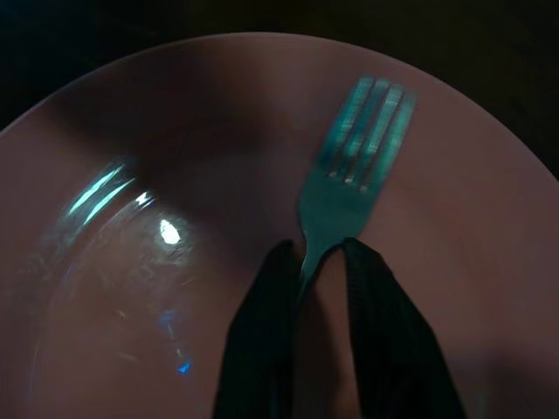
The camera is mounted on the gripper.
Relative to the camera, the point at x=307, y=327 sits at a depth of 10.1 cm.
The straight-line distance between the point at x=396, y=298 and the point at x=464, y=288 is 4.1 cm.
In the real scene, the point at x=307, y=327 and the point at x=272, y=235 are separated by 2.9 cm, point to point.
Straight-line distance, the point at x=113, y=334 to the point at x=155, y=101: 6.9 cm.
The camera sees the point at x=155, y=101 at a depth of 10.9 cm.
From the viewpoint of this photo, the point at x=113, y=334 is 10.0 cm away.
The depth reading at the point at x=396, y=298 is 7.8 cm.
